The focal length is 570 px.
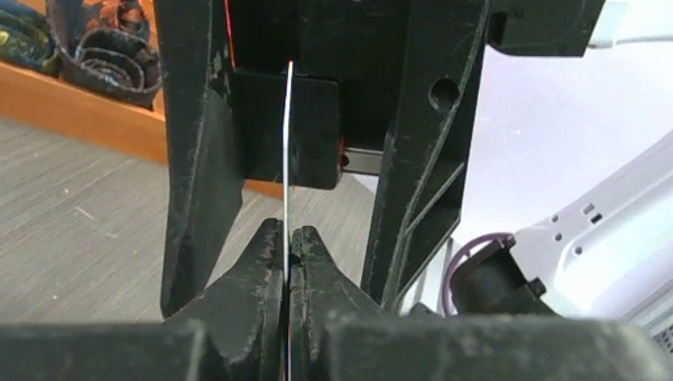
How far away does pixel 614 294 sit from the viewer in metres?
0.744

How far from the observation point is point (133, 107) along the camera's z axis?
472mm

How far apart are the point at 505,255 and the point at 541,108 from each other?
0.321m

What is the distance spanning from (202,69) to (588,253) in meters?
0.342

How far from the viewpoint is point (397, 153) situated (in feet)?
0.532

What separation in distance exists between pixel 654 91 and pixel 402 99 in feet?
2.050

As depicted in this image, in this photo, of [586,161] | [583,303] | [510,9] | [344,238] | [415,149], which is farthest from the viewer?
[586,161]

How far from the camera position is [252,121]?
0.210 meters

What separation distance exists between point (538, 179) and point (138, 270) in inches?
21.05

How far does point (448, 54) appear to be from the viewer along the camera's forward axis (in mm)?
159

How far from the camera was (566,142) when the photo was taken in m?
0.722

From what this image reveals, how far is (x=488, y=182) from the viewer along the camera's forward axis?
0.770 metres

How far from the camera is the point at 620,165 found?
0.717 metres

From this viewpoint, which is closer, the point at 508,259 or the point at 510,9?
the point at 510,9

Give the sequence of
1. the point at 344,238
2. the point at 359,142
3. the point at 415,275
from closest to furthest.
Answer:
1. the point at 415,275
2. the point at 359,142
3. the point at 344,238

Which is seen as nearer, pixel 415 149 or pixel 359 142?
pixel 415 149

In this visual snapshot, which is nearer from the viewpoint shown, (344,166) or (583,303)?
(344,166)

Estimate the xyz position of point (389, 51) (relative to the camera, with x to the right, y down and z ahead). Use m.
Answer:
(0.017, -0.046, 0.185)

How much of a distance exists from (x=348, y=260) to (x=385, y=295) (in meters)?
0.446

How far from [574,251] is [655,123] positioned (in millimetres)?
357

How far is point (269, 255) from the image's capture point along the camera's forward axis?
11.8cm

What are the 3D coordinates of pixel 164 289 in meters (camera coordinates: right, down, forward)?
(-0.051, 0.029, 0.166)

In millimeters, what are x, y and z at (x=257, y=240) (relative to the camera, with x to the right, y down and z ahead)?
(-18, 11, 129)
